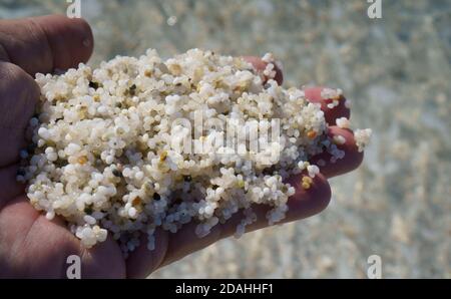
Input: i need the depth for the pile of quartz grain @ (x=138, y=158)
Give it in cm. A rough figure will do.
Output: 33 cm.
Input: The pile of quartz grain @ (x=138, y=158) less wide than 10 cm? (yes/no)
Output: Yes.
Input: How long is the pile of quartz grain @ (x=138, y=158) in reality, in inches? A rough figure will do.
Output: 5 in.
